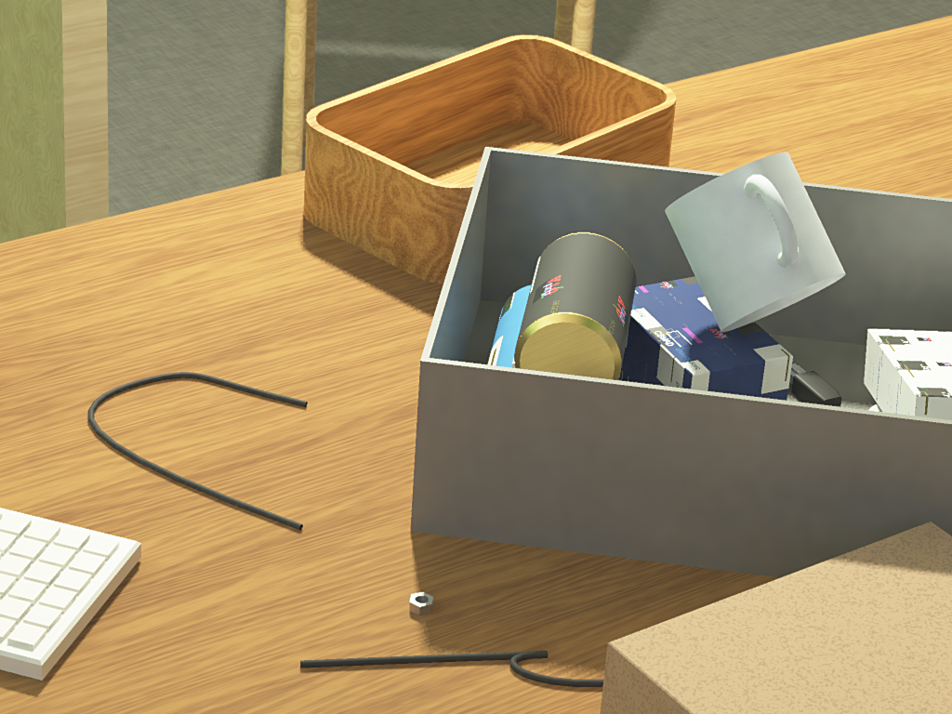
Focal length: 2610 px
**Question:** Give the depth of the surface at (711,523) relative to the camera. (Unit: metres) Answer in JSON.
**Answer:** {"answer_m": 1.56}

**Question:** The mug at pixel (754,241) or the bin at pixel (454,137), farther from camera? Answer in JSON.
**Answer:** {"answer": "bin"}

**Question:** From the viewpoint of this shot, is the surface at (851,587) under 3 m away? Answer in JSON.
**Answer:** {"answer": true}

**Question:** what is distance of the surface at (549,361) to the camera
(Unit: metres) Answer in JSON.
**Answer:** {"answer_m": 1.59}

